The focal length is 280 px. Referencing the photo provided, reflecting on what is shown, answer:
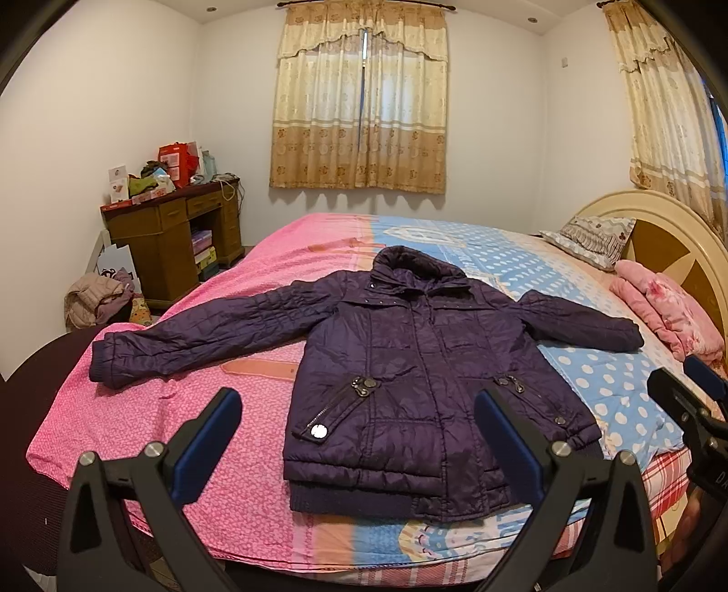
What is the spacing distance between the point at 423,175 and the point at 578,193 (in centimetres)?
116.5

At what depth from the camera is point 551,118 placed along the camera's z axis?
143.8 centimetres

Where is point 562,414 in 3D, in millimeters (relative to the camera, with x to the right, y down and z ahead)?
(254, 128, 254)

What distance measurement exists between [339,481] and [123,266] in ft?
5.660

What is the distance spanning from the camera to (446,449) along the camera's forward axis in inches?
9.58

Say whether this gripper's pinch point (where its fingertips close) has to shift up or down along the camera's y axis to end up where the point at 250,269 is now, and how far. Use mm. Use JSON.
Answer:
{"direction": "up", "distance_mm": 132}

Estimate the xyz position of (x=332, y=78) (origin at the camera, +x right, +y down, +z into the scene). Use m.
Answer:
(-0.162, -1.709, 1.541)

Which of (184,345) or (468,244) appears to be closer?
(184,345)

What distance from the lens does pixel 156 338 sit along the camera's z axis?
33.3 cm

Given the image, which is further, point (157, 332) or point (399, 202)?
point (399, 202)

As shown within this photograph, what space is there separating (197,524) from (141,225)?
1572mm

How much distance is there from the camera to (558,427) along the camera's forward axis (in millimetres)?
237

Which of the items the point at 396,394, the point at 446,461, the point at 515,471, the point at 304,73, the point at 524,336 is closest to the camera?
the point at 515,471

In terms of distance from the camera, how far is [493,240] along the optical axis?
112.5 cm

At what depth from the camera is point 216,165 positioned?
1918 millimetres

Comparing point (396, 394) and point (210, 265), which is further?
point (210, 265)

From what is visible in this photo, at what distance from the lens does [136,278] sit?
1.271m

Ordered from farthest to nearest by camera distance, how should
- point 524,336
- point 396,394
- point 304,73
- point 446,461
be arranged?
point 304,73 > point 524,336 > point 396,394 > point 446,461

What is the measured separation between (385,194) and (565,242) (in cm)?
132.9

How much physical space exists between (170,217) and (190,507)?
154.1 cm

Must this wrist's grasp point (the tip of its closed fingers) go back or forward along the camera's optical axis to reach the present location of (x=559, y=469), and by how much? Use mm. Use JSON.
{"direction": "back", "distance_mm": 79}

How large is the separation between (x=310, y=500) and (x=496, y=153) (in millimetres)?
2355

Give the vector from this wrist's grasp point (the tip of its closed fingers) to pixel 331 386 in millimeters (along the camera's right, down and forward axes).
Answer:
(-27, 56, 189)

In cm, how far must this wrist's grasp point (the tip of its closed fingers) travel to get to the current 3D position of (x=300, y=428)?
16.0

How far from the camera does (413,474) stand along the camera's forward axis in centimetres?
22.7

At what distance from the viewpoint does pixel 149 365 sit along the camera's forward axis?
302 millimetres

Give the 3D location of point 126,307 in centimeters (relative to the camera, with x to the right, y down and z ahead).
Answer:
(-121.9, -0.9, 112.7)
